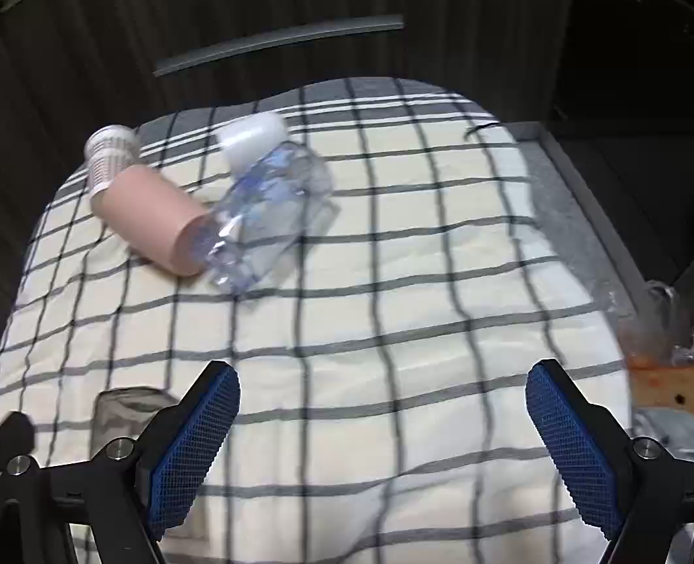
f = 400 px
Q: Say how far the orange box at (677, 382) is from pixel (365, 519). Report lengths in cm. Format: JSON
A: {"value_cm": 50.0}
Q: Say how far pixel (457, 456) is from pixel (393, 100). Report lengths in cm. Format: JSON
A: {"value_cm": 39.9}
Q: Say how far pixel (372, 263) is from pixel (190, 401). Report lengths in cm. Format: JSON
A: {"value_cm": 24.6}
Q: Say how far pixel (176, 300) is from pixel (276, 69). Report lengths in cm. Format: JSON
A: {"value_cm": 71.6}
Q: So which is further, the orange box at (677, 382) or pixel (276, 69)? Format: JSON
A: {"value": "pixel (276, 69)"}
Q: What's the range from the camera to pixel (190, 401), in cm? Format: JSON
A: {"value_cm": 9.3}
